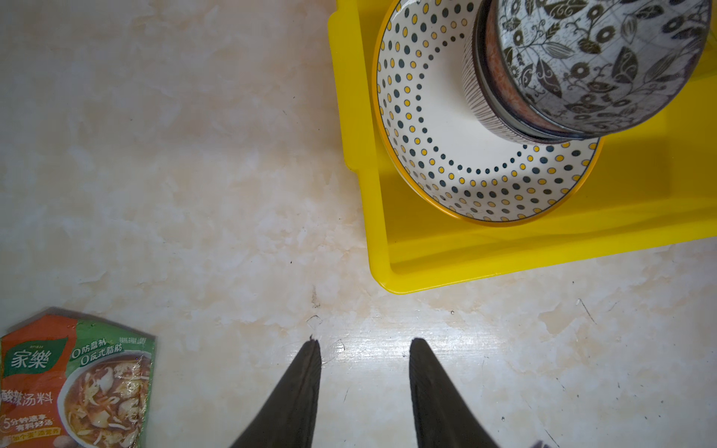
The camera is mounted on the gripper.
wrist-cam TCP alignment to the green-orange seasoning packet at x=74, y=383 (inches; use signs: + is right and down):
[-10, 5]
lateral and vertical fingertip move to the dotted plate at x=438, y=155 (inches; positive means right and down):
[3, -1]
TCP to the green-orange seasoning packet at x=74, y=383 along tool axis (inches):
3
